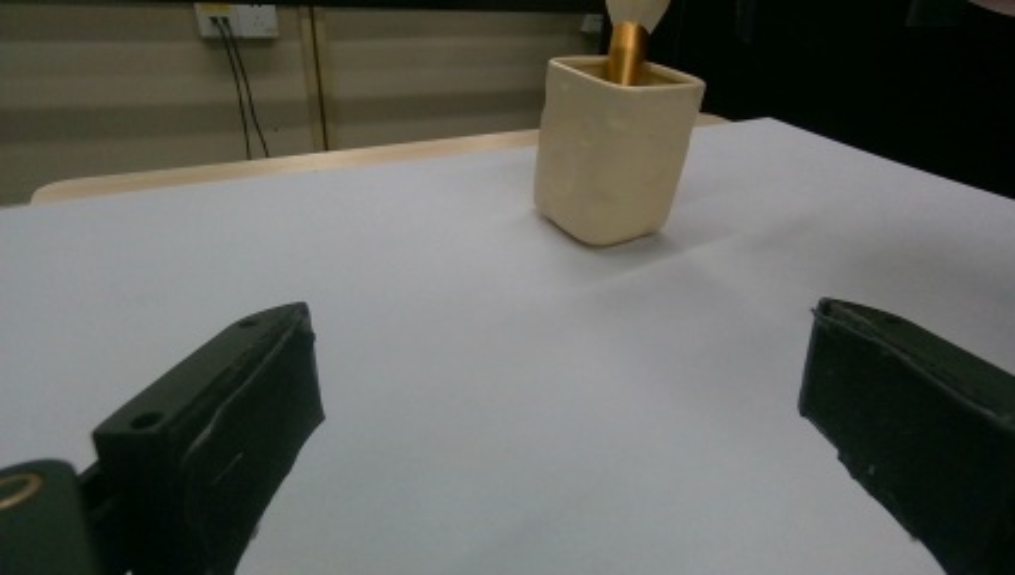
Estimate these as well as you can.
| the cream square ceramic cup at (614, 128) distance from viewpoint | 30.5 cm |
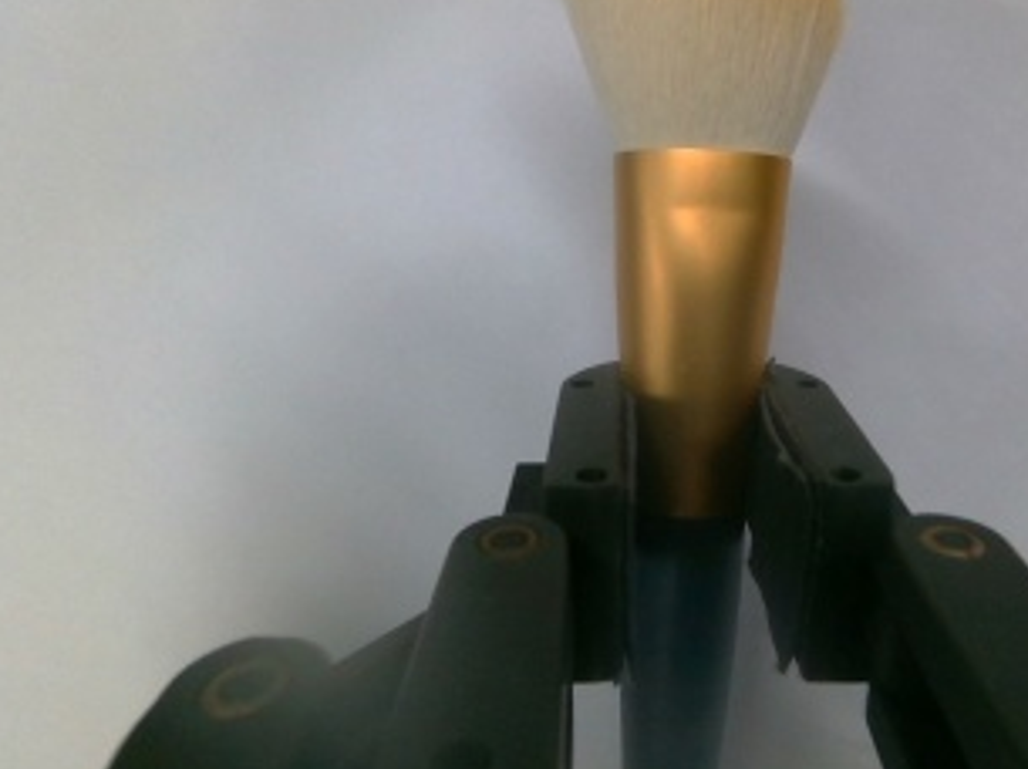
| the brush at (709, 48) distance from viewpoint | 7.4 cm |
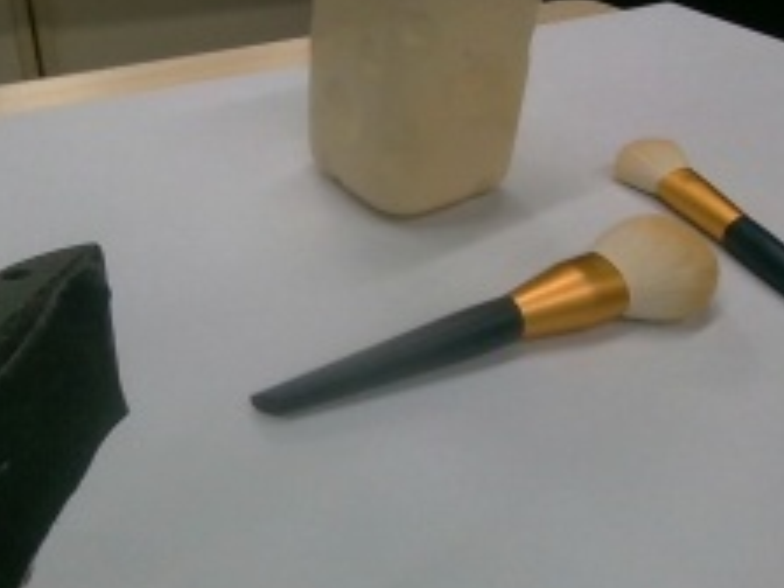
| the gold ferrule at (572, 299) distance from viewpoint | 28.0 cm |
